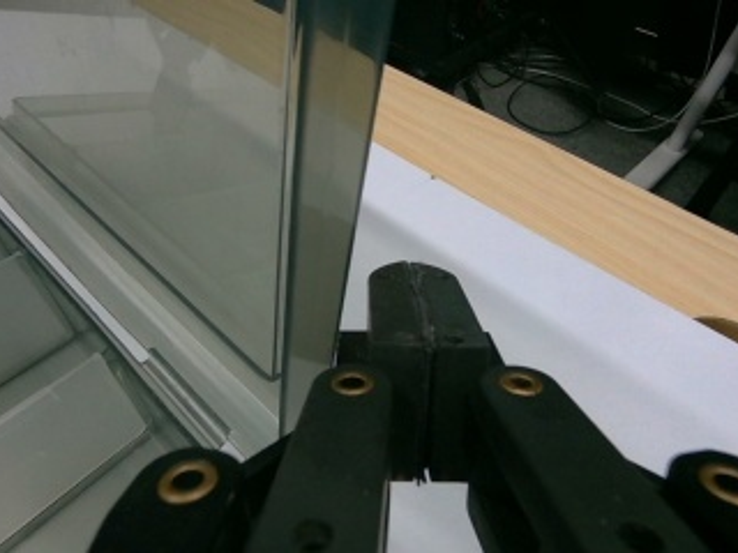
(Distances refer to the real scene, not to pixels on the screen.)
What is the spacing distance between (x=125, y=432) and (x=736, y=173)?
99.7 centimetres

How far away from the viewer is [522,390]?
0.068 m

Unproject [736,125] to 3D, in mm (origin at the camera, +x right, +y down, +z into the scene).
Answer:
(1030, -424, 1400)

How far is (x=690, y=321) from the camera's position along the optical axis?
188 mm

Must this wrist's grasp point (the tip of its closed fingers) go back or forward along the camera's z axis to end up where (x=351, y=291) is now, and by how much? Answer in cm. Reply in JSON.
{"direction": "forward", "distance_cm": 8.1}

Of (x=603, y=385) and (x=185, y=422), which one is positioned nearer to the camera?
(x=185, y=422)

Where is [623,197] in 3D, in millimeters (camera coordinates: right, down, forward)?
(140, -44, 275)

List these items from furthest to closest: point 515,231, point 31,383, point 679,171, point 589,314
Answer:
point 679,171
point 515,231
point 589,314
point 31,383

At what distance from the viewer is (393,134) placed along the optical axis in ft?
0.987

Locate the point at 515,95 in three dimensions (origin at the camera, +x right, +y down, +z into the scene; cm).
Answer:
(46.5, -57.6, 159.3)

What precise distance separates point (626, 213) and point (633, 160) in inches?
51.89

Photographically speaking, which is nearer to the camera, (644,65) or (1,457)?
(1,457)

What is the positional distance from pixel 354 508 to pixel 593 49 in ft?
5.762

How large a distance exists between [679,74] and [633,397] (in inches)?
70.84

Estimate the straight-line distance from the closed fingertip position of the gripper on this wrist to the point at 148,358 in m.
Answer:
0.063

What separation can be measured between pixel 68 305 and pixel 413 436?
13.5cm

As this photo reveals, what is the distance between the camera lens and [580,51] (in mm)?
1560

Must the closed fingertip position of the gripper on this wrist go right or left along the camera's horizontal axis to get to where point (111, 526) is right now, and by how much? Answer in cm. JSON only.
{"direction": "left", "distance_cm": 3.3}

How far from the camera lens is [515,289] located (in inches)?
7.73

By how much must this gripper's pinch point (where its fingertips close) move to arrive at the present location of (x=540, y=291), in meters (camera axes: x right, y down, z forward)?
(0.059, -0.001, 0.083)

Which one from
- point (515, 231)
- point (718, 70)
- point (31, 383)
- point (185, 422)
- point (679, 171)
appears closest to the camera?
point (185, 422)

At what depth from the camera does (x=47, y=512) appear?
0.132m

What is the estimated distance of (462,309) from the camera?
86 millimetres

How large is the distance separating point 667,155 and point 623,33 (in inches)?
14.18

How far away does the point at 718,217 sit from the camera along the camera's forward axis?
1.279 metres

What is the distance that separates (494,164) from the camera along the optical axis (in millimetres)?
287

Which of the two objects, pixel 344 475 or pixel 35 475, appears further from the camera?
pixel 35 475
